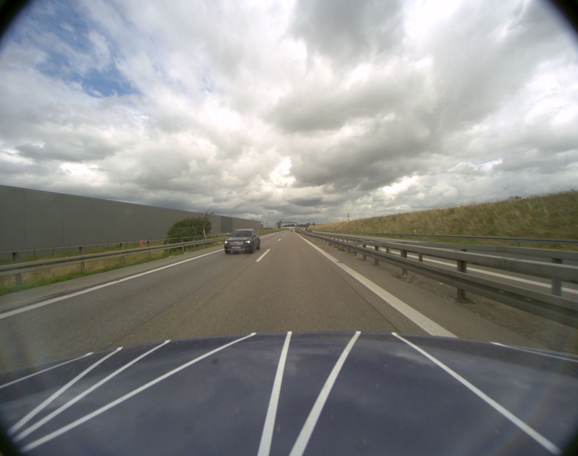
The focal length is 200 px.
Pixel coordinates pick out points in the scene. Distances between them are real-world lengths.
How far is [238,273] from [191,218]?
76.4ft

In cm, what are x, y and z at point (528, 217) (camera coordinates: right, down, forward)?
(2720, -146, 2319)

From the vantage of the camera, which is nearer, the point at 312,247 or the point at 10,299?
the point at 10,299

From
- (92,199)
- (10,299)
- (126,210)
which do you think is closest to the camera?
(10,299)

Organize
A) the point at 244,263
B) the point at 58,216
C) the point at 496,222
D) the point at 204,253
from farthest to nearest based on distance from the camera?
the point at 58,216
the point at 496,222
the point at 204,253
the point at 244,263

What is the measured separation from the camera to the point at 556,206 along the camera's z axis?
2219cm

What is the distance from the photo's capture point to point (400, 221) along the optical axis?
5067 cm

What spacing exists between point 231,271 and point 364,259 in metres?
6.63

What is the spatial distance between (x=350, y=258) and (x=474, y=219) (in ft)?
99.1

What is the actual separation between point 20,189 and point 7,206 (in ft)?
14.9

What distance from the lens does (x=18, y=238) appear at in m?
44.7

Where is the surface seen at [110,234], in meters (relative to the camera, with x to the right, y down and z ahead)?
(-58.64, 1.32, 66.09)

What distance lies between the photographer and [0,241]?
41905mm

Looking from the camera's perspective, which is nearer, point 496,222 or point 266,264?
point 266,264

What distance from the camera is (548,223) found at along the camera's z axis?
20.8 metres

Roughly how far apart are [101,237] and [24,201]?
1977cm

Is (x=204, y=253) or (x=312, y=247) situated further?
(x=312, y=247)

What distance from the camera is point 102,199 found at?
64.0 metres

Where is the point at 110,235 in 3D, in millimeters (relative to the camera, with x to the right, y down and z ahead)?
(-58817, 1602, 66319)

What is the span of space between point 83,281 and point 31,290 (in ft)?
4.20

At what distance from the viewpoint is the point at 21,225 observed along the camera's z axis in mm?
45142

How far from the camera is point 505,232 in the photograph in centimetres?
2343

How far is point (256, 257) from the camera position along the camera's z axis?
12.5 m
